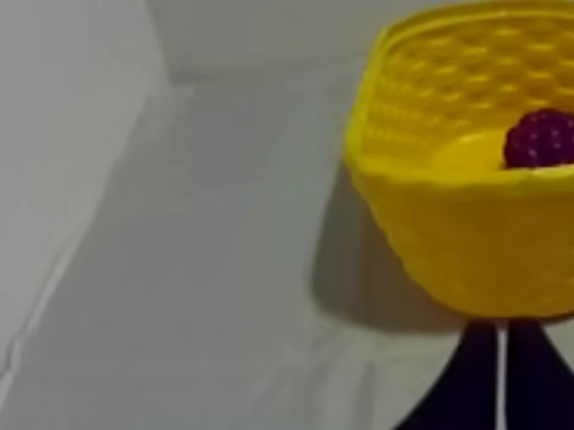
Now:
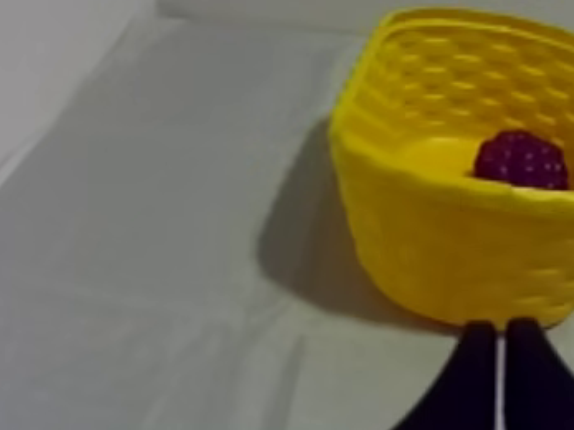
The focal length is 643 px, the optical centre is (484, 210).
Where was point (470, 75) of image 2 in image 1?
[482, 66]
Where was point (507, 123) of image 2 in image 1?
[530, 104]
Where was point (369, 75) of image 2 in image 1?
[378, 93]
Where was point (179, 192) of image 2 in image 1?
[226, 251]
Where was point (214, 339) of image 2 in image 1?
[285, 385]
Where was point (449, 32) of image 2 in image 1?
[448, 30]
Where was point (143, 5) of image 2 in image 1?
[154, 80]
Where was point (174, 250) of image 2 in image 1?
[231, 307]
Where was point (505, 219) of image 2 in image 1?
[533, 203]
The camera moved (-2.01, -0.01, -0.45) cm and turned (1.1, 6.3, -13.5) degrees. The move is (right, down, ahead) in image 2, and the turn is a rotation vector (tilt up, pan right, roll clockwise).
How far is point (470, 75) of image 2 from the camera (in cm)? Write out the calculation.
In image 1: (482, 66)
Lens distortion: small
With the camera's turn undone = (482, 66) rotated by (-1.1, -6.3, 13.5) degrees = (444, 74)
Disparity in x = 444 − 470 = -26 px
Pixels from centre = 444 − 484 = -40 px
Depth = (focal length × move right − pixels from centre × move ahead) / disparity = (643 × (-2.01) − (-40) × (-0.45)) / (-26) = (-1292.43 − 18) / (-26) = -1310.43 / (-26) = 50.4 cm
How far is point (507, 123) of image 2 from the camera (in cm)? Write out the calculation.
In image 1: (530, 104)
Lens distortion: small
With the camera's turn undone = (530, 104) rotated by (-1.1, -6.3, 13.5) degrees = (482, 122)
Disparity in x = 482 − 507 = -25 px
Pixels from centre = 482 − 484 = -2 px
Depth = (focal length × move right − pixels from centre × move ahead) / disparity = (643 × (-2.01) − (-2) × (-0.45)) / (-25) = (-1292.43 − 0.9) / (-25) = -1293.33 / (-25) = 51.7 cm
